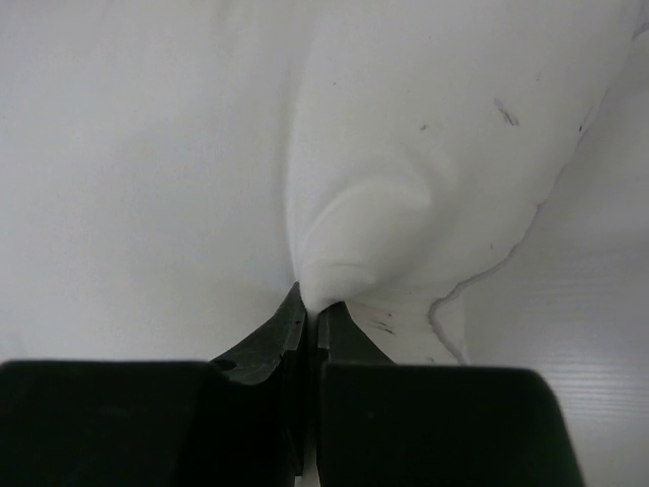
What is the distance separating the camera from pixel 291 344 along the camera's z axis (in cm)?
8.8

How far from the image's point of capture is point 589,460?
10.11 inches

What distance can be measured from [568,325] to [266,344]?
24.3cm

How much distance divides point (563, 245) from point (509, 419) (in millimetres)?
263

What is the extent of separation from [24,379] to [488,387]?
0.126 feet

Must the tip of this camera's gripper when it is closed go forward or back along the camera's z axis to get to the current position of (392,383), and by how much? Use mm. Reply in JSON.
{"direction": "back", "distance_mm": 116}

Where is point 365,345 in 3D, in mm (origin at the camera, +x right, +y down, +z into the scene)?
(7, 23, 88)

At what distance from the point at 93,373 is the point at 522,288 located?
27.4 centimetres

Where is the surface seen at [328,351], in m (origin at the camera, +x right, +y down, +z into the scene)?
(-0.001, 0.023, 0.084)

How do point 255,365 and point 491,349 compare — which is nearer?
point 255,365

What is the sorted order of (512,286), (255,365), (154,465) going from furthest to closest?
1. (512,286)
2. (255,365)
3. (154,465)

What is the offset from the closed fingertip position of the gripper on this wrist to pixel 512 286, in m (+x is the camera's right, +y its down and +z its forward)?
(0.126, 0.012, 0.116)

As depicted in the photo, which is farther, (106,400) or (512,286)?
(512,286)

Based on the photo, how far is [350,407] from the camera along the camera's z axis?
0.032m

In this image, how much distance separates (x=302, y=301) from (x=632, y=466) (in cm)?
27.2

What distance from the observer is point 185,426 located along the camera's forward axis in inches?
1.20

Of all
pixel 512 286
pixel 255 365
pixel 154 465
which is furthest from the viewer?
pixel 512 286

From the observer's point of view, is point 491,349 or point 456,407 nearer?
point 456,407

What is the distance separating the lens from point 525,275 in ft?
0.863

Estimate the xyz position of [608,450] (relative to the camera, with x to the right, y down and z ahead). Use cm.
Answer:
(17.9, 13.7, 25.6)

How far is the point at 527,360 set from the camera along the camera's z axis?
0.871 ft

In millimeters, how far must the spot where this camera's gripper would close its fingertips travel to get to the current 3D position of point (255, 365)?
76

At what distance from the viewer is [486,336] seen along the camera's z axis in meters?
0.269

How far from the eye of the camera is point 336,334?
0.307 feet

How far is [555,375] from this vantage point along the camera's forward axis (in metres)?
0.263

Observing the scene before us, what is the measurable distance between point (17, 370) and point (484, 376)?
0.040 metres
